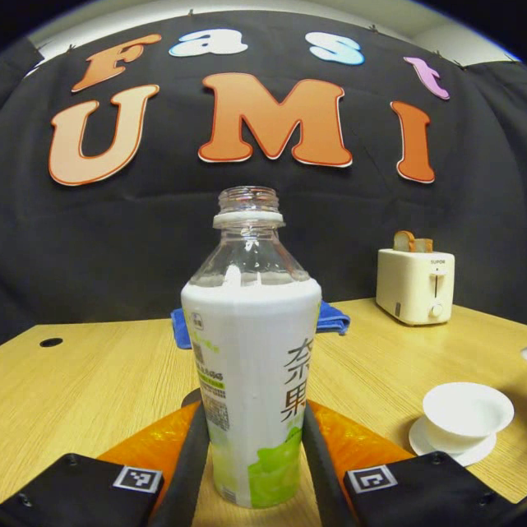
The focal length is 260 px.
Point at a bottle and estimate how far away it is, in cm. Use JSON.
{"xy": [251, 296], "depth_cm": 8.7}
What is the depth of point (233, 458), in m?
0.108
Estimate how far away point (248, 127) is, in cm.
46.4
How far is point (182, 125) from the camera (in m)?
0.444
